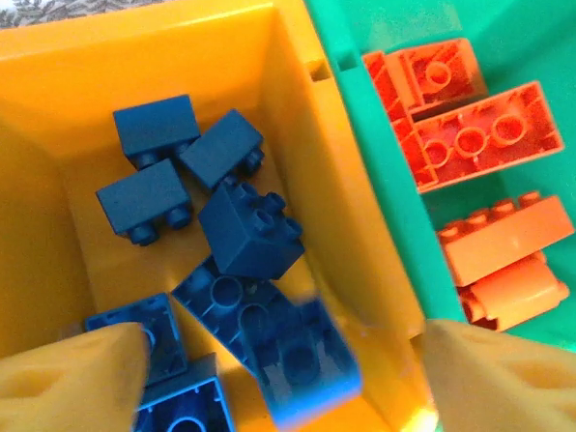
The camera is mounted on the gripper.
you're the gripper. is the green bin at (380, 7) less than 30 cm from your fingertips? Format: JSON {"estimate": true}
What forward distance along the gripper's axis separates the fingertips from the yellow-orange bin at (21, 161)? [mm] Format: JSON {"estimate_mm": 57}
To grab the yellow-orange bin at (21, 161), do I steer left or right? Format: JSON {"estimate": "left"}
